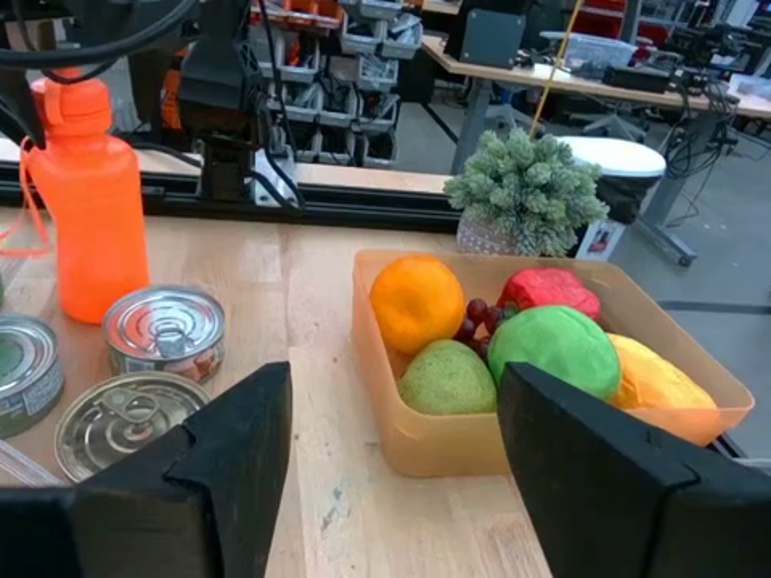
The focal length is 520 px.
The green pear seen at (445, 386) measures 5.6 centimeters across.
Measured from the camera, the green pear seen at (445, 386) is 31.9 centimeters away.
